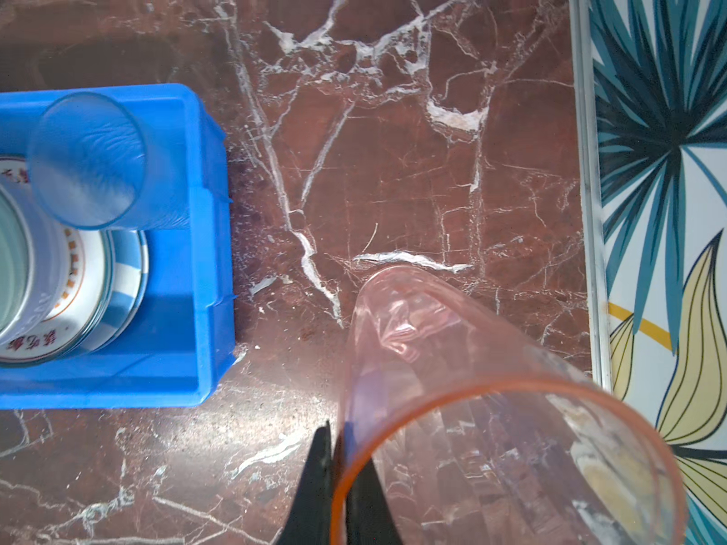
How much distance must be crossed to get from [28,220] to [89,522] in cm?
34.6

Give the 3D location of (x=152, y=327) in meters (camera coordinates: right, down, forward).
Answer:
(-0.238, 0.058, 0.326)

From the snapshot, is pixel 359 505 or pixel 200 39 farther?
pixel 200 39

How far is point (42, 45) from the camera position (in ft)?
1.012

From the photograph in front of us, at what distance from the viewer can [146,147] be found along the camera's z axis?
184 millimetres

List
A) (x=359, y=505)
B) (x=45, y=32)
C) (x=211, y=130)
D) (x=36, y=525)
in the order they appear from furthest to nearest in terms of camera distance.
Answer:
(x=36, y=525)
(x=45, y=32)
(x=211, y=130)
(x=359, y=505)

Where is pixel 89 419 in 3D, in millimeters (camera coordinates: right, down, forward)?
(-323, 162, 336)

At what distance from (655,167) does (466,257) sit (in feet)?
0.656

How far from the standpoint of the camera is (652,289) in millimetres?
355

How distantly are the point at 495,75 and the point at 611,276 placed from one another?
10.51 inches

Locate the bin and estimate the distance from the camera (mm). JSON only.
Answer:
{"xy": [211, 283], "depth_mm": 239}

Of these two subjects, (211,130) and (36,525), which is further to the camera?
(36,525)

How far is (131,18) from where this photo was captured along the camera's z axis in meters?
0.313

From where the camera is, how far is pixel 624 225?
38.1cm

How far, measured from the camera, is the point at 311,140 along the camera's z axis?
33.4 centimetres

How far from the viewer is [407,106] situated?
339mm

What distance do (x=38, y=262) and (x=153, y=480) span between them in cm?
26.4

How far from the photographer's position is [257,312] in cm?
34.1

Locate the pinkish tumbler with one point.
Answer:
(451, 377)
